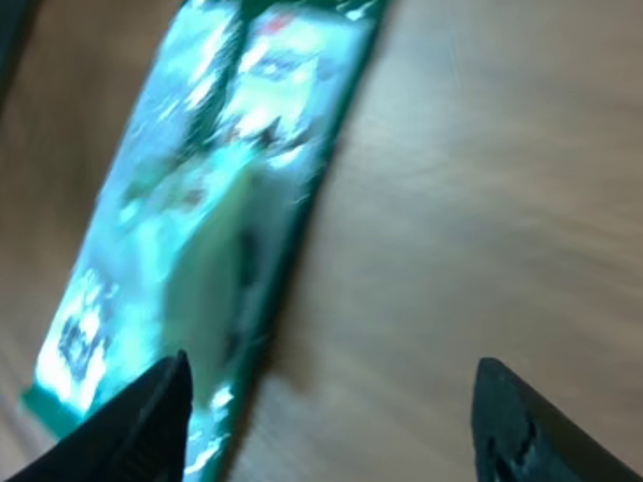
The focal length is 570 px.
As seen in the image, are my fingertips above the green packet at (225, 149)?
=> No.
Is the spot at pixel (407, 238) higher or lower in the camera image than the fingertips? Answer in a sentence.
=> In the camera image, the spot at pixel (407, 238) appears higher than the fingertips.
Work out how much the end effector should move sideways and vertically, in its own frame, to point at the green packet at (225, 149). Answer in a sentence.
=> Go 53 millimeters left and 33 millimeters down.
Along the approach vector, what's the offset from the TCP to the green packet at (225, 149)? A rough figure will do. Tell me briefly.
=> The green packet: 186 millimeters.
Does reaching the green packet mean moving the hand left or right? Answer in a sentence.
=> I'm going with left.
